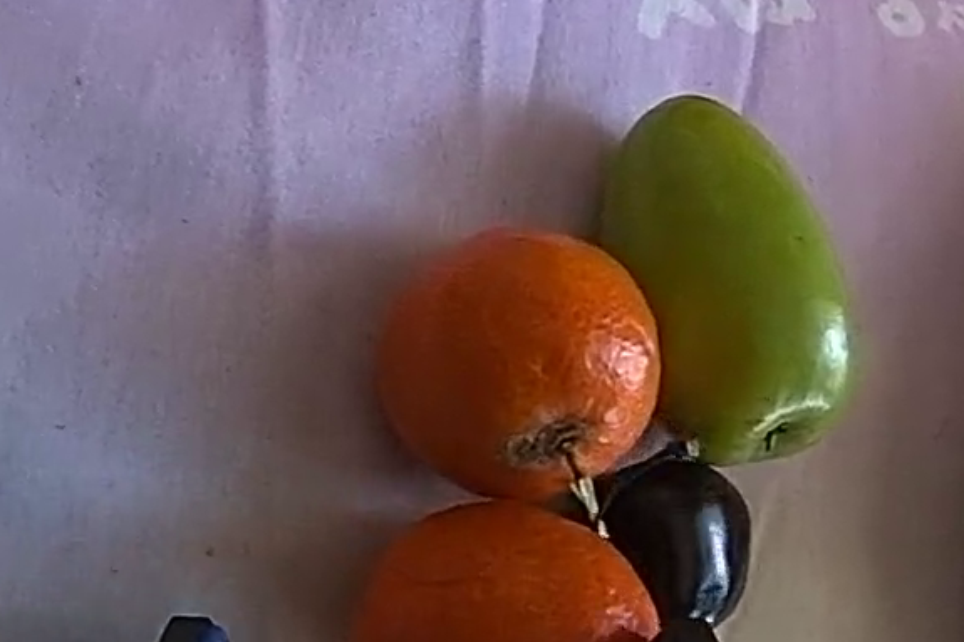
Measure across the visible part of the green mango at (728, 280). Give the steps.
Physical size ~ 5.7 cm
Endpoints: (664, 101), (791, 453)
Size in the image = sqrt((791 - 664)**2 + (453 - 101)**2) = 374 px
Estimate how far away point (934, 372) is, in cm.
18.5
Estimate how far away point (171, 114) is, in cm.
14.0
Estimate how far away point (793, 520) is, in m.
0.17
